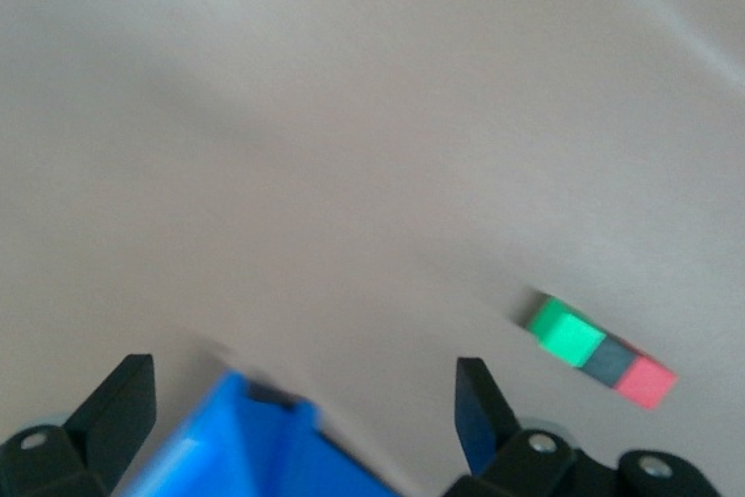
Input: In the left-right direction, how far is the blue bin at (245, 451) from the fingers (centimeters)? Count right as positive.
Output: -5.3
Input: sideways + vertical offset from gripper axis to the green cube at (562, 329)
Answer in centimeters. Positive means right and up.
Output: 18.2, -6.0
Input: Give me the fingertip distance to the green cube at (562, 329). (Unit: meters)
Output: 0.294
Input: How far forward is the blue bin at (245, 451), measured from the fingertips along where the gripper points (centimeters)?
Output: 16.7
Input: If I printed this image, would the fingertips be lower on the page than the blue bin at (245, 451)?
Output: no
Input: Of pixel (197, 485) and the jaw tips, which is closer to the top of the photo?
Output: the jaw tips
